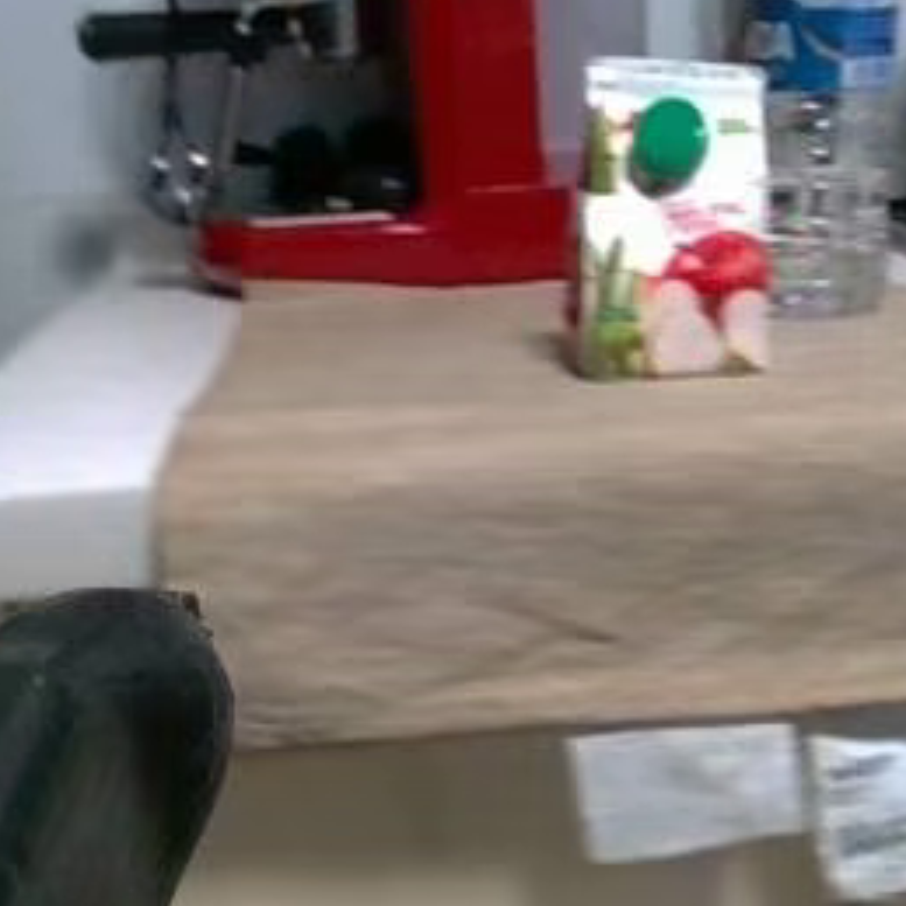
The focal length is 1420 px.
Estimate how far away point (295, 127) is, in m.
0.933
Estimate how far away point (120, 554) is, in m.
0.436
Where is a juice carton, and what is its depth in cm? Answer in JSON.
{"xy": [669, 208], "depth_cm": 50.9}
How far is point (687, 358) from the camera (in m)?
0.514
